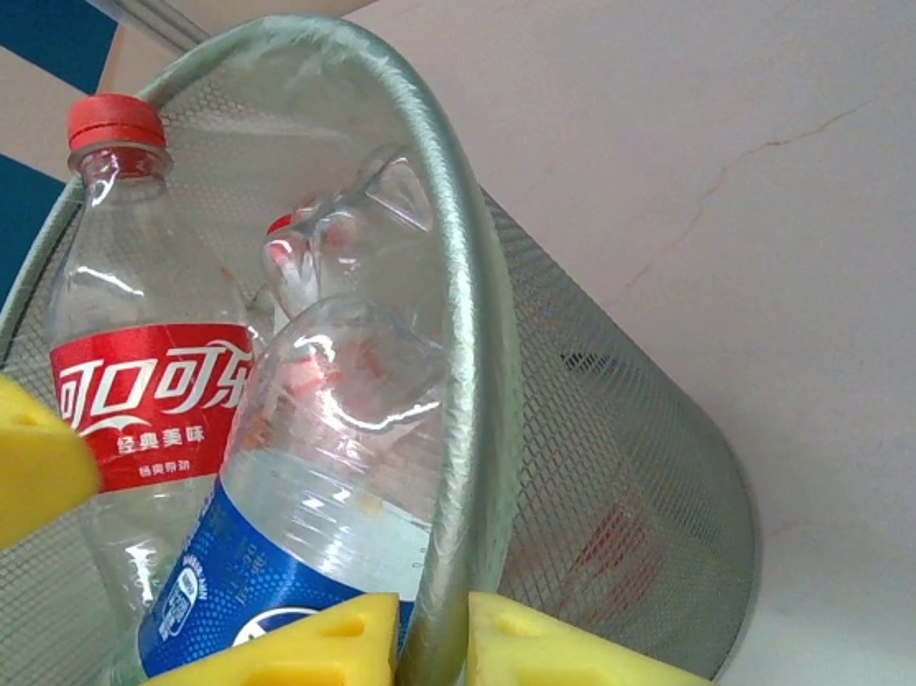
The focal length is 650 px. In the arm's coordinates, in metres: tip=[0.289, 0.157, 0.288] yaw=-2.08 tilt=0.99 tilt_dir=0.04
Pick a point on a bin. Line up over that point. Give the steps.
Bin: at (642, 551)
Spot straight below the gripper: (433, 625)
Error right in the picture ~ -0.017 m (measured parallel to the ground, though from here the point appears right of the landing spot)
Error up in the picture ~ 0.020 m
Picture right, in the arm's axes = (cos(yaw), sin(yaw)) = (cos(-2.08), sin(-2.08)) = (-0.487, -0.873)
Picture up, in the arm's axes = (-sin(yaw), cos(yaw)) = (0.873, -0.487)
Move = error right * picture right + error up * picture up = -0.017 * (-0.487, -0.873) + 0.020 * (0.873, -0.487) = (0.026, 0.005) m
Target = tip + move = (0.289, 0.157) + (0.026, 0.005) = (0.315, 0.162) m
Distance to move = sqrt(0.026**2 + 0.005**2) = 0.026 m
Lined up before the move (within 0.02 m)? 0.026 >= 0.02, so no
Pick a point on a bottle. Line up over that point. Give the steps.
Bottle: at (148, 321)
Spot straight below the gripper: (433, 625)
Error right in the picture ~ -0.107 m
Error up in the picture ~ 0.080 m
Picture right, in the arm's axes = (cos(yaw), sin(yaw)) = (cos(-2.08), sin(-2.08)) = (-0.487, -0.873)
Picture up, in the arm's axes = (-sin(yaw), cos(yaw)) = (0.873, -0.487)
Move = error right * picture right + error up * picture up = -0.107 * (-0.487, -0.873) + 0.080 * (0.873, -0.487) = (0.122, 0.054) m
Target = tip + move = (0.289, 0.157) + (0.122, 0.054) = (0.411, 0.211) m
Distance to move = sqrt(0.122**2 + 0.054**2) = 0.133 m
Lined up before the move (within 0.02 m)? 0.133 >= 0.02, so no
